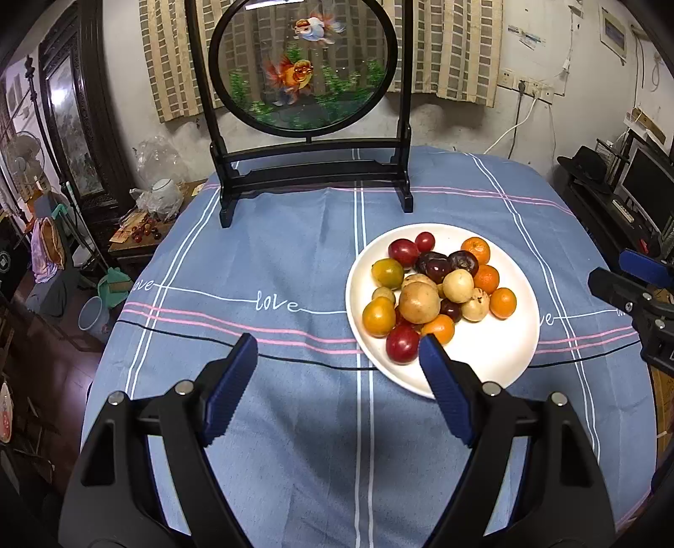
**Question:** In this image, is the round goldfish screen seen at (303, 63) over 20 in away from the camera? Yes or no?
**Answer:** no

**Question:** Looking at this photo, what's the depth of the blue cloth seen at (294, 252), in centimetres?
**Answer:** 38.3 cm

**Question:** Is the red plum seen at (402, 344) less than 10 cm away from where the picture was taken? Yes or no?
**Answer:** no

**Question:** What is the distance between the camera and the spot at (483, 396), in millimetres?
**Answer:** 66 mm

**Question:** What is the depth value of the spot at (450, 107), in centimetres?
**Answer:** 86.4 cm

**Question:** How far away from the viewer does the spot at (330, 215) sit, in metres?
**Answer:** 0.439 m

